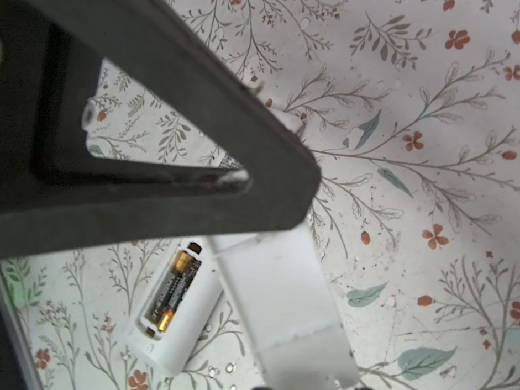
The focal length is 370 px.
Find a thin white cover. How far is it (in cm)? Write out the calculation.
Position in the image: (285, 312)
Endpoints: (247, 332), (334, 302)
Size in pixels = √((334 − 247)² + (332 − 302)²) = 92 px
Real size ≈ 2.3 cm
Depth = focal length × real size ÷ size in pixels = 370 × 2.3 ÷ 92 = 9.2 cm
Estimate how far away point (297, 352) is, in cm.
9.5
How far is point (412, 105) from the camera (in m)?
0.256
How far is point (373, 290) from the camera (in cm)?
22.2
